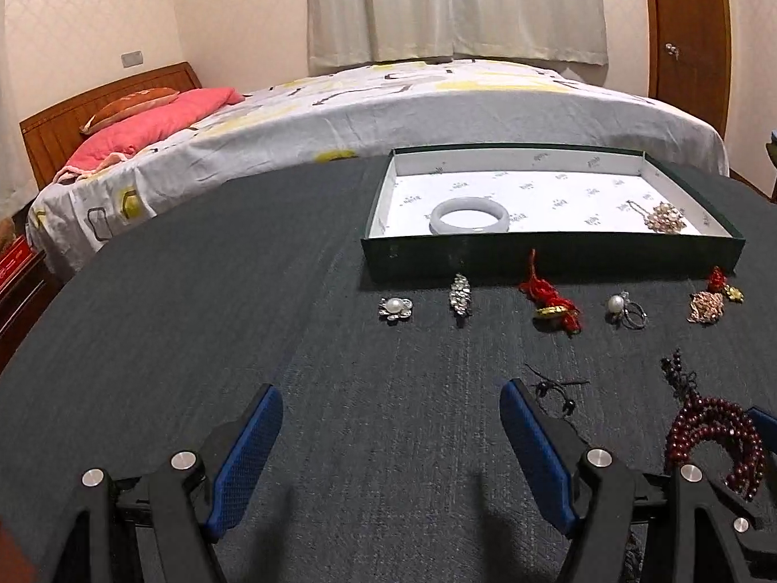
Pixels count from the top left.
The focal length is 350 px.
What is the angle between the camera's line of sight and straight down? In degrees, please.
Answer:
52 degrees
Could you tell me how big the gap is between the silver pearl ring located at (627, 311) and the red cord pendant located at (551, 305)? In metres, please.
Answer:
0.021 meters
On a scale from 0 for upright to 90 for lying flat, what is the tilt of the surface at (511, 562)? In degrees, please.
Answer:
90 degrees
